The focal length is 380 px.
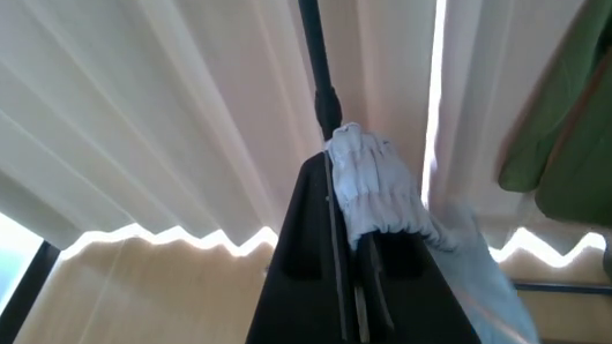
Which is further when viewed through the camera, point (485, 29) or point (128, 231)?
point (128, 231)

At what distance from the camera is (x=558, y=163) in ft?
2.175

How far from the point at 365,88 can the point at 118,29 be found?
0.430m

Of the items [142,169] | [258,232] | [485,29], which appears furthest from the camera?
[258,232]

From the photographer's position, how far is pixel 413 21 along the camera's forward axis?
1.798ft

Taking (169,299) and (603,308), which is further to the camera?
(169,299)

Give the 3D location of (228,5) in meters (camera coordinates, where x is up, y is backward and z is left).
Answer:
(0.241, -0.550, 0.113)

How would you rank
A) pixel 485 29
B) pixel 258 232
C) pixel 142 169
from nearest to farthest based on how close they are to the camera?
pixel 485 29 → pixel 142 169 → pixel 258 232

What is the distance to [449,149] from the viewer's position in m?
0.753

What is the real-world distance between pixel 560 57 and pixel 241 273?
42.83 inches

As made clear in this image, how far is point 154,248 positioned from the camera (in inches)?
56.05

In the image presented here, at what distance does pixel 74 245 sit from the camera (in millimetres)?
1497

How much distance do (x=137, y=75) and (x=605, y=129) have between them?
0.766 meters

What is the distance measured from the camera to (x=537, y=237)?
1.050 metres

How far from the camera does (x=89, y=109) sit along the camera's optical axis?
30.91 inches

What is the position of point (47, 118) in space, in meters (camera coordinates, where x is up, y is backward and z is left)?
(0.118, -0.833, 0.568)

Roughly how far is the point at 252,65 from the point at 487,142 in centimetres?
48.6

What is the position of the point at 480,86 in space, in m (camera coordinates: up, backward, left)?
(0.148, -0.646, -0.299)

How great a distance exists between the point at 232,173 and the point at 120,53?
0.384 metres

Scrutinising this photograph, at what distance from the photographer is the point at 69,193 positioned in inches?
45.09

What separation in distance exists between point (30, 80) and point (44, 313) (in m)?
1.035

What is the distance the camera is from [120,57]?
654 mm
